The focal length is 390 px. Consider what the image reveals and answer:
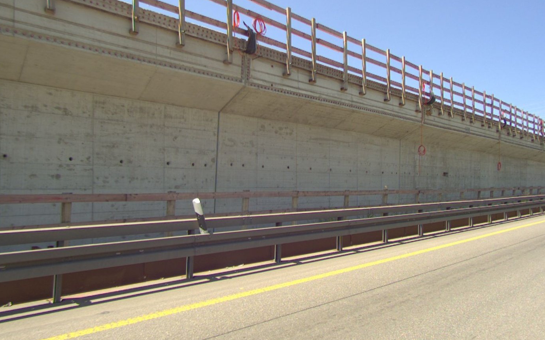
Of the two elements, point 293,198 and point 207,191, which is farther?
point 293,198

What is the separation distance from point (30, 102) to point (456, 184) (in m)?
20.7

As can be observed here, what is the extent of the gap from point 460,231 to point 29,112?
12151mm

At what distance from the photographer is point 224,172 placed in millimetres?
10906

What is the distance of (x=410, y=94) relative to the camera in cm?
1635

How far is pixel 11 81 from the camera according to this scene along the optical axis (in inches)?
288

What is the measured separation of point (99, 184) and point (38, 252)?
5.92 ft

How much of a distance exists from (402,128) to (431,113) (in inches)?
64.9

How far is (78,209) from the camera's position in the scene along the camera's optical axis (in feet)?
26.7

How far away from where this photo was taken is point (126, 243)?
8.85 m

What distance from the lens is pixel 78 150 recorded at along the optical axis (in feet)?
26.9

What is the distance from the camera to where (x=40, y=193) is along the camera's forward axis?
249 inches

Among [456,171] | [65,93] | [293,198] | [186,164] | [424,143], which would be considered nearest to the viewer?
[65,93]

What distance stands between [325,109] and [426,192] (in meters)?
6.03

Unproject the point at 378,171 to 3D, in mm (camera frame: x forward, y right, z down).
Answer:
(16413, 4297, 81)

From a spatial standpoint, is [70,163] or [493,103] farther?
[493,103]

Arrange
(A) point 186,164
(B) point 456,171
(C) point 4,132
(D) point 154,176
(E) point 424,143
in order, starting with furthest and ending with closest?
(B) point 456,171 → (E) point 424,143 → (A) point 186,164 → (D) point 154,176 → (C) point 4,132

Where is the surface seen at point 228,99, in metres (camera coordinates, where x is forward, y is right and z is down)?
(10.51, -1.19, -1.82)

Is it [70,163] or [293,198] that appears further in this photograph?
[293,198]

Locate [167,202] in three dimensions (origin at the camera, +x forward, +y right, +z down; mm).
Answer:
(8123, -2210, 669)

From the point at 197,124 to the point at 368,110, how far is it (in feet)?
21.9

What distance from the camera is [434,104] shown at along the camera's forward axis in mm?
17247

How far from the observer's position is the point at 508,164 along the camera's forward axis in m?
28.2
